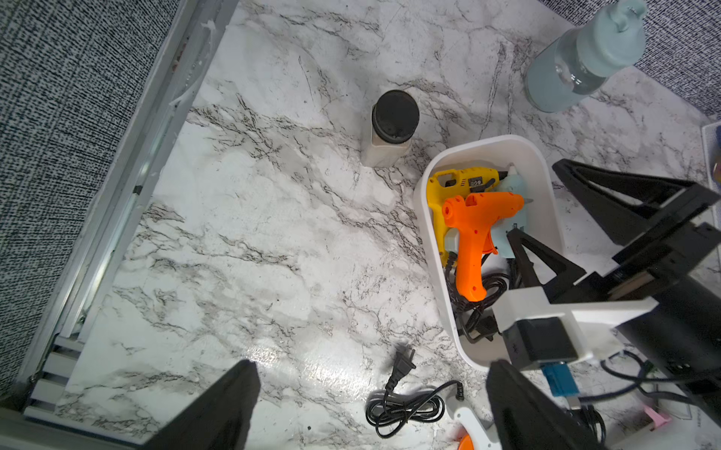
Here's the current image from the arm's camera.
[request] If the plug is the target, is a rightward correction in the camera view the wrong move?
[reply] no
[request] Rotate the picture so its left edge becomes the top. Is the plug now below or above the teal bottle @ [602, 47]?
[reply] above
